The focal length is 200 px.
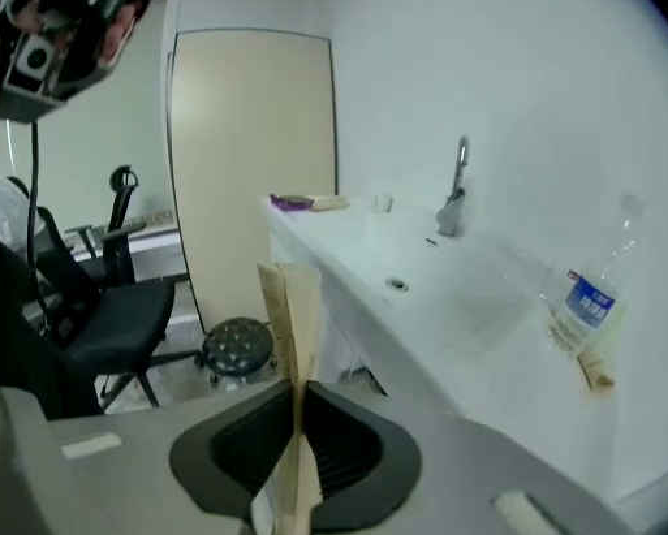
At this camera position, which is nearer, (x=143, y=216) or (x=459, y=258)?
(x=459, y=258)

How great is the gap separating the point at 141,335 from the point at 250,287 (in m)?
0.665

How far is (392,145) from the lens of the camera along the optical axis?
0.738m

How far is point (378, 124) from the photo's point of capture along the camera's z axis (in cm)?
77.1

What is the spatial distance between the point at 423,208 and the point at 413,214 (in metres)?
0.044

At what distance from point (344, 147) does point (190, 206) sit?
0.878 meters

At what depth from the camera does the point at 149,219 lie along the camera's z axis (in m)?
1.402

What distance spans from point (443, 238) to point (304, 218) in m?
0.441

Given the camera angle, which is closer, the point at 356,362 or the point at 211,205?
the point at 356,362

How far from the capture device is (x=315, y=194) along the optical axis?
3.620 ft

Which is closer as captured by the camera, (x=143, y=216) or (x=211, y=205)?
(x=211, y=205)

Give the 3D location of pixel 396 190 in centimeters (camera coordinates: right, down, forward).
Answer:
(25.6, -31.0, 77.3)

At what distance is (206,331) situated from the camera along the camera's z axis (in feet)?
3.415

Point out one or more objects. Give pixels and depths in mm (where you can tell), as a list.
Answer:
- black chair (107, 320)
- thin tan paper packet (287, 345): 97 mm
- faucet (457, 190): 474 mm
- plastic bottle (582, 301)

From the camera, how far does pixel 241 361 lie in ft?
2.363

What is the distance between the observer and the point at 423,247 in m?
0.554

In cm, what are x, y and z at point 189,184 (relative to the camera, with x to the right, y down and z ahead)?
(-71.8, -44.6, 80.8)

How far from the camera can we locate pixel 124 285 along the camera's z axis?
665 millimetres
